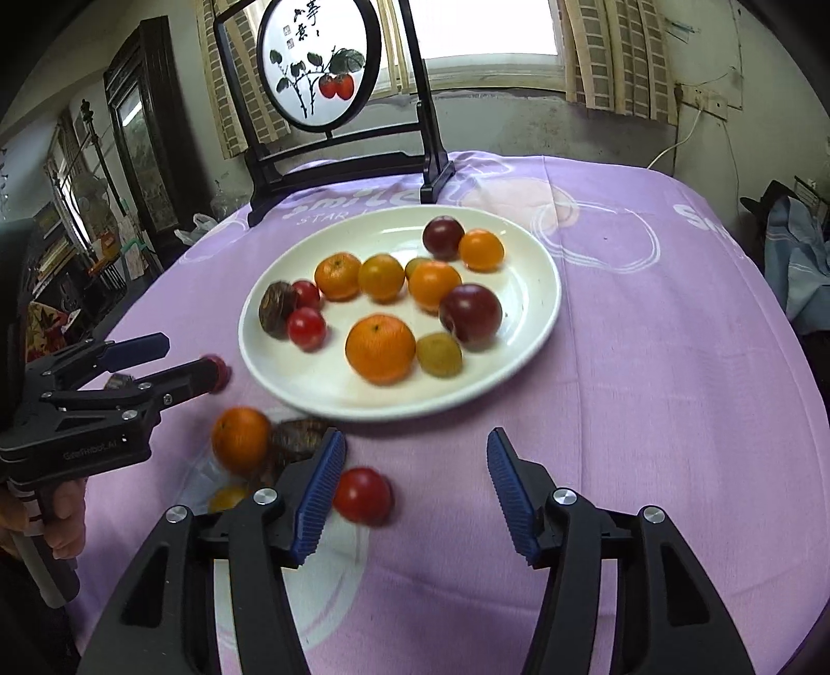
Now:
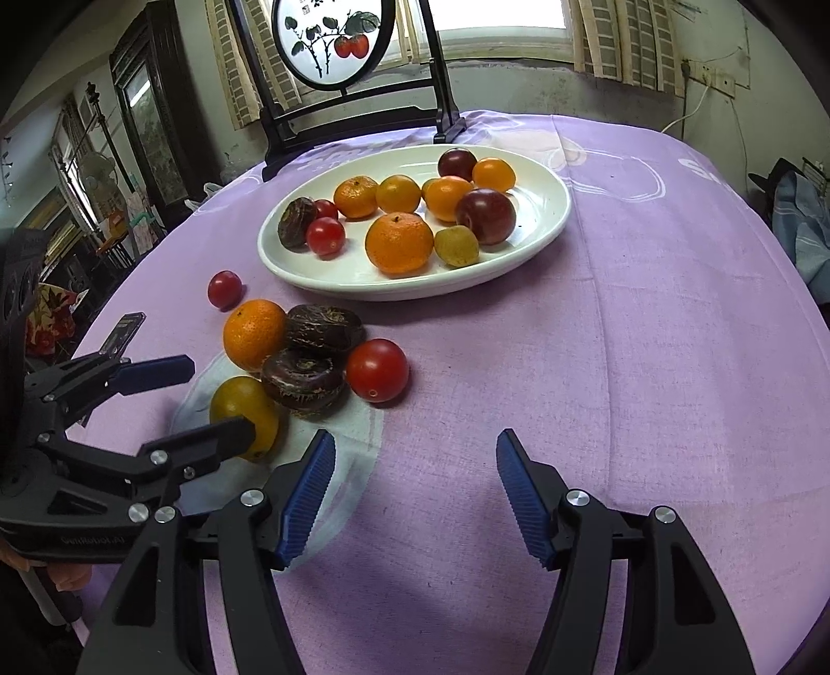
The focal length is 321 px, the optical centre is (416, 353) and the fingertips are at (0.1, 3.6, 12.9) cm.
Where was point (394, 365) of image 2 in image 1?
[376, 496]
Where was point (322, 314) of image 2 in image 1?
[301, 440]
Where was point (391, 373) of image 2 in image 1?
[373, 503]
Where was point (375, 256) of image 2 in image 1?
[356, 366]
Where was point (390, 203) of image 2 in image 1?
[372, 286]
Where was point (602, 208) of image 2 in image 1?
[593, 286]
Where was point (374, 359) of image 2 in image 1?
[356, 489]
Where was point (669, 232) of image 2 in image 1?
[662, 312]
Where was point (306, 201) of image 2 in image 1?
[285, 286]
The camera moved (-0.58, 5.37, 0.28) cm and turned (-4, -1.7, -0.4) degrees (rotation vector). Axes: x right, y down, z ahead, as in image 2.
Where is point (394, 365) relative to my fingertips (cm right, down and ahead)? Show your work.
In image 1: (376, 496)
Lens distortion: too large to triangulate
Depth ≈ 14.4 cm
Right of the camera = (x − centre x) × depth / focal length = (394 − 416) × 14.4 / 321 = -1.0 cm
Down from the camera = (y − centre y) × depth / focal length = (365 − 353) × 14.4 / 321 = 0.5 cm
Offset = (right, down, depth) − fingertips = (-1.0, 0.5, 14.4) − (0.1, 3.6, 12.9) = (-1.1, -3.1, 1.5) cm
If I closed now, would that point be between the fingertips? no
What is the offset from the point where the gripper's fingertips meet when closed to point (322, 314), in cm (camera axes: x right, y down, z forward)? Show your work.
In image 1: (301, 440)
Lens distortion: small
Without the rotation = (301, 440) rotated by (4, 1.7, 0.4) degrees = (313, 415)
Shift in y = 415 − 314 = 101 px
Pixels from centre = 415 − 353 = 62 px
Depth = (focal length × move down − pixels from centre × move ahead) / shift = (321 × 5.37 − 62 × 0.28) / 101 = (1723.77 − 17.36) / 101 = 1706.41 / 101 = 16.9 cm
Right of the camera ≈ -5.1 cm
Down from the camera ≈ -2.1 cm
Offset = (right, down, depth) − fingertips = (-5.1, -2.1, 16.9) − (0.1, 3.6, 12.9) = (-5.2, -5.7, 4.0) cm
If I closed now, would that point be between the fingertips? no
